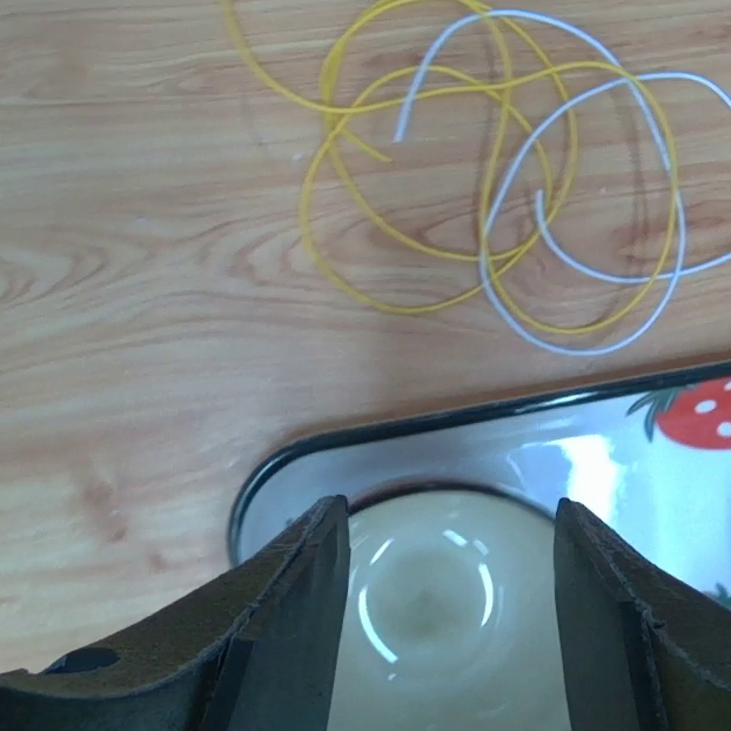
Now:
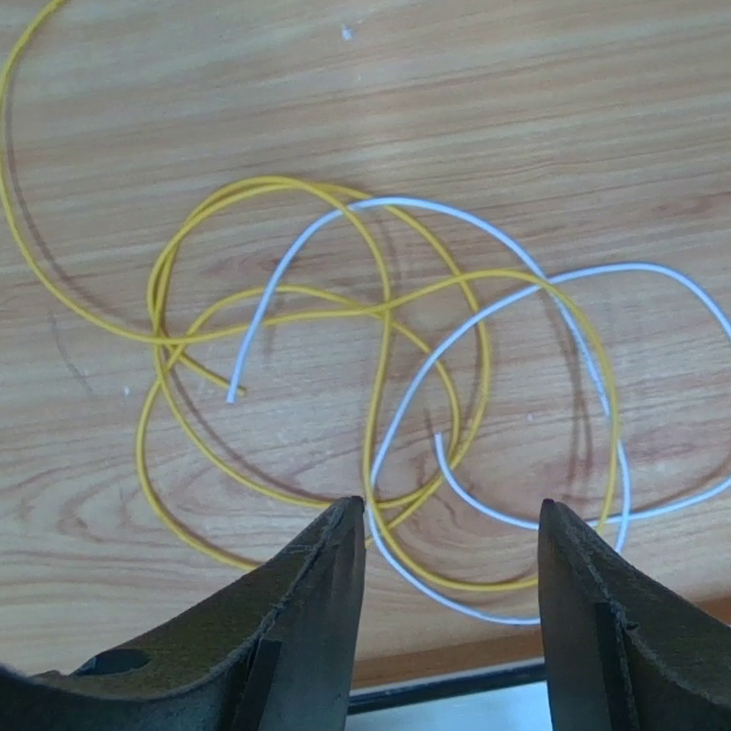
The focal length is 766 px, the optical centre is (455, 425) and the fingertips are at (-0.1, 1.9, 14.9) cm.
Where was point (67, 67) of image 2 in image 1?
out of view
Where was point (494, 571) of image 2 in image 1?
[576, 317]
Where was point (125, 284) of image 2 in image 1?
[302, 71]
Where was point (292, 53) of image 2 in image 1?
out of view
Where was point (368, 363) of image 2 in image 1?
[486, 141]
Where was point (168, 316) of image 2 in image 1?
[336, 95]
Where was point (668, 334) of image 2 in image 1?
[702, 130]
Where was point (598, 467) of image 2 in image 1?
[653, 233]
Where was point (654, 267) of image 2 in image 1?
[693, 77]
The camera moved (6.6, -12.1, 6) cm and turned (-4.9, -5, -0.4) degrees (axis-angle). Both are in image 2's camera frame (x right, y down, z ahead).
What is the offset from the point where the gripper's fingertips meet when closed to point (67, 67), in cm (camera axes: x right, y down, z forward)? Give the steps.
Same point in image 1: out of view, so can't triangulate
Depth ≈ 21.0 cm
Right of the camera ≈ -10.8 cm
Down from the camera ≈ -9.9 cm
Offset = (right, down, depth) - fingertips = (-10.8, -9.9, 21.0) - (-0.1, 1.9, 14.9) = (-10.7, -11.8, 6.1) cm
If I closed now, would that point be between the fingertips? no
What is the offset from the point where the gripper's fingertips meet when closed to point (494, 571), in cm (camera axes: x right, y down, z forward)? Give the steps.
Same point in image 1: (576, 317)
Lens distortion: small
Without the rotation = (576, 317) rotated by (4.9, 5, 0.4) degrees = (649, 248)
Disparity in y = 248 - 571 = -323 px
Pixels from centre = 248 - 425 = -177 px
Depth = (focal length × move down - pixels from centre × move ahead) / disparity = (766 × (-12.1) - (-177) × 6) / (-323) = (-9268.6 - (-1062)) / (-323) = -8206.6 / (-323) = 25.4 cm
Right of the camera = (x - centre x) × depth / focal length = (494 - 455) × 25.4 / 766 = 1.3 cm
Down from the camera = (y - centre y) × depth / focal length = (571 - 425) × 25.4 / 766 = 4.8 cm
Offset = (right, down, depth) - fingertips = (1.3, 4.8, 25.4) - (-0.1, 1.9, 14.9) = (1.4, 2.9, 10.5) cm
If I closed now, would that point be between the fingertips? no
